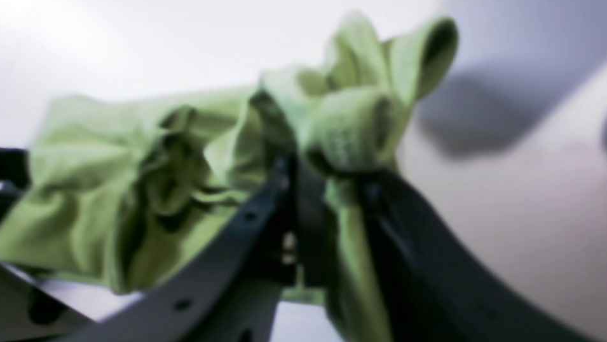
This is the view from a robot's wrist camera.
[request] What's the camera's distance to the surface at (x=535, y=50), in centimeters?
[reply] About 19.5 cm
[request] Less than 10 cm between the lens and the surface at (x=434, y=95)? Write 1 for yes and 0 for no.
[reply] 0
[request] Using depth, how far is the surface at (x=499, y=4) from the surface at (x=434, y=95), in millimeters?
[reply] About 65 mm
